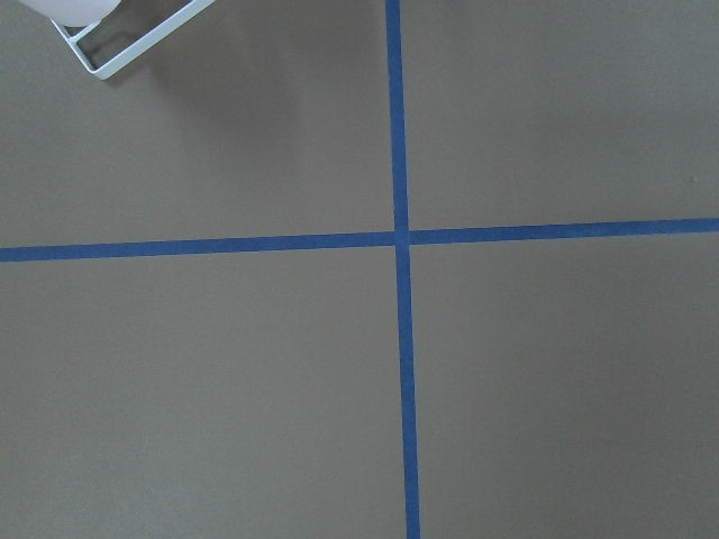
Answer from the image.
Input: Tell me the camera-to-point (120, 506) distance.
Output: Around 0.374 m.
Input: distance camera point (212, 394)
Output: Somewhere near 0.370 m.
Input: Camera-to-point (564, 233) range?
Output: Estimated at 0.365 m.
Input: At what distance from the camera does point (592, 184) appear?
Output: Approximately 0.364 m.
